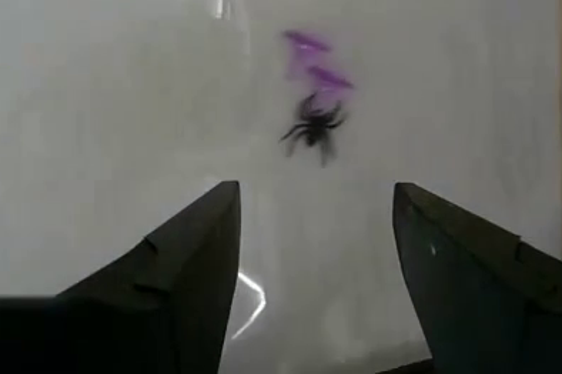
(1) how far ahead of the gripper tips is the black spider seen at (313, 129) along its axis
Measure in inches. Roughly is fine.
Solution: Around 4 inches to go.
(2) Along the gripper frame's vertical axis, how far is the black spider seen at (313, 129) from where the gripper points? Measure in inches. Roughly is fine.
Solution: It's 1 inch down in the gripper's frame.
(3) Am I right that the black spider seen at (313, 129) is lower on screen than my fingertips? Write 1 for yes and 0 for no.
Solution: 0.
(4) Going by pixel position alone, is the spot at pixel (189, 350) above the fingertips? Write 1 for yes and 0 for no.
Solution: 0.
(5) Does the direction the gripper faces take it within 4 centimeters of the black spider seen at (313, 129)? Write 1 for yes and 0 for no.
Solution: 1
